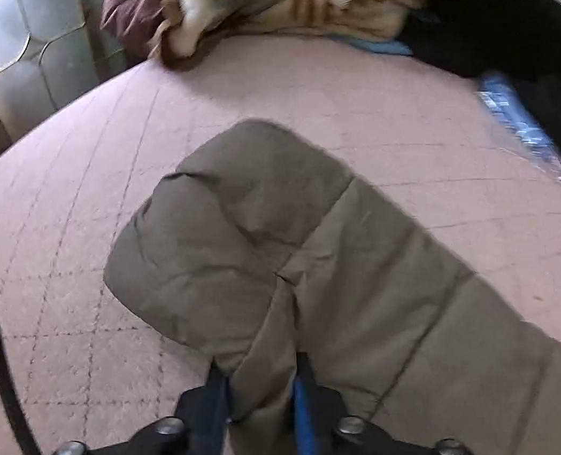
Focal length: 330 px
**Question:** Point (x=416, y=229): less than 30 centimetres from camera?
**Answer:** Yes

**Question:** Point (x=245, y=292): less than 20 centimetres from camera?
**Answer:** Yes

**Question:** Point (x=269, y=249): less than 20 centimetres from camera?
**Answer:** Yes

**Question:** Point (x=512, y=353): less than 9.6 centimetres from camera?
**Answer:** No

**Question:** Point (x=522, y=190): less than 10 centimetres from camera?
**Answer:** No

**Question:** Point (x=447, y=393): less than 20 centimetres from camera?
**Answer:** Yes

